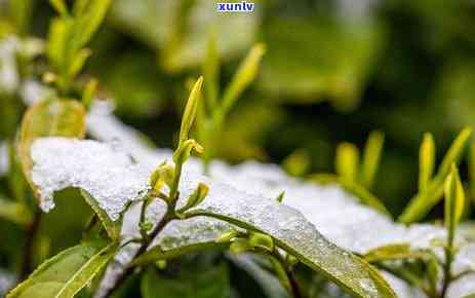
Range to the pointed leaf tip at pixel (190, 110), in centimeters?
44.6cm
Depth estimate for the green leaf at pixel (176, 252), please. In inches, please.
18.4in
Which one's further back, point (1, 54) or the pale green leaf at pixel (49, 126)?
Point (1, 54)
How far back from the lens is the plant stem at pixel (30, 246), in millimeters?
545mm
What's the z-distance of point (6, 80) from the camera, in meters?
0.635m
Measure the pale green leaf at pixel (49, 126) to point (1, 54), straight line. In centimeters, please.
11.7cm
